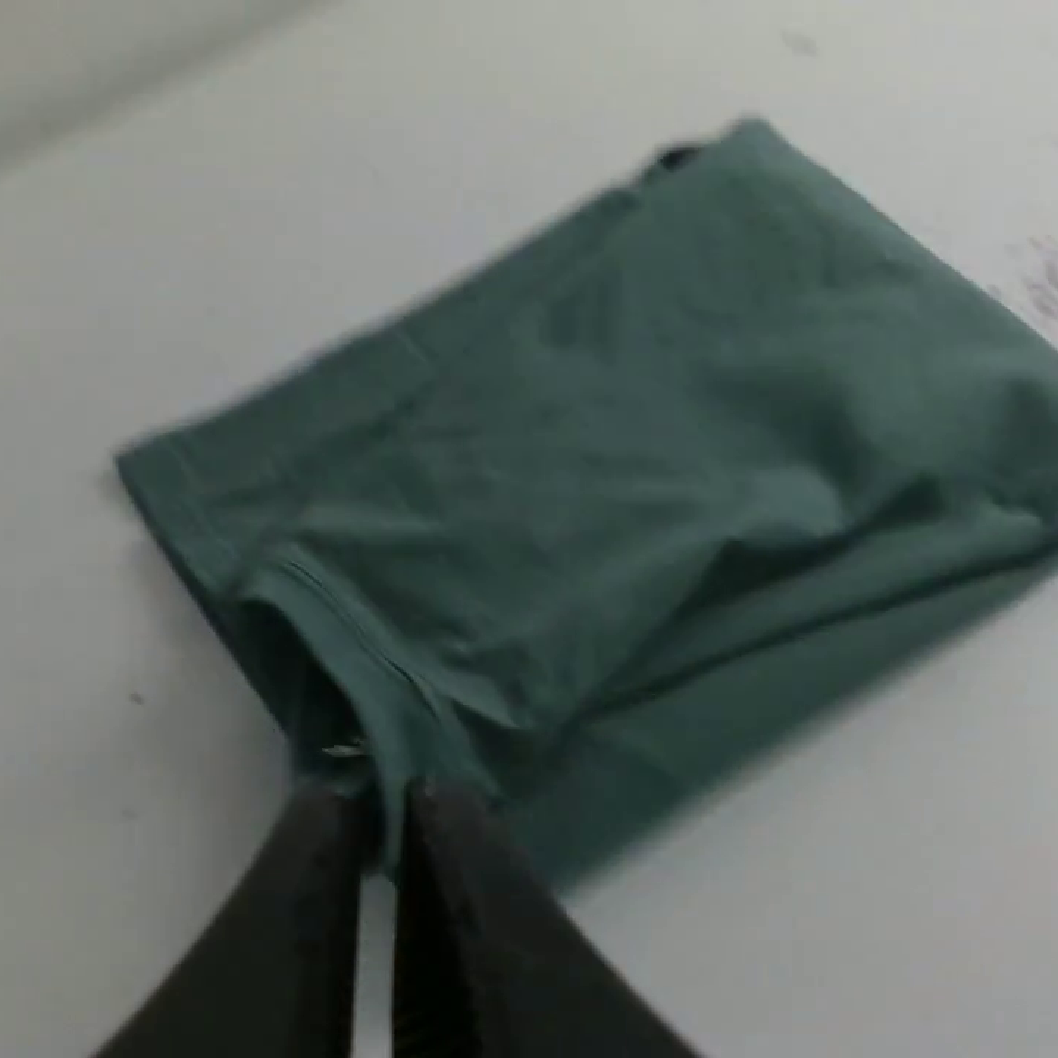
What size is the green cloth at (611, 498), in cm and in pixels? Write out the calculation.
Real size ≈ 31.5 cm
Endpoints: (274, 711), (961, 278)
Size in the image = sqrt((961 - 274)^2 + (711 - 278)^2) = 812 px
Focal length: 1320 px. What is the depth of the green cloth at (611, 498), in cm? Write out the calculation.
Distance from the camera = focal length * real size / size in the image = 1320 * 31.5 / 812 = 51.2 cm
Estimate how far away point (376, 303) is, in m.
0.611
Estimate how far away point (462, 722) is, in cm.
42.2
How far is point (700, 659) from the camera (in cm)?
43.9
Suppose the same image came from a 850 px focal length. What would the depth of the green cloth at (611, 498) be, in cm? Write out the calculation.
Distance from the camera = focal length * real size / size in the image = 850 * 31.5 / 812 = 33.0 cm
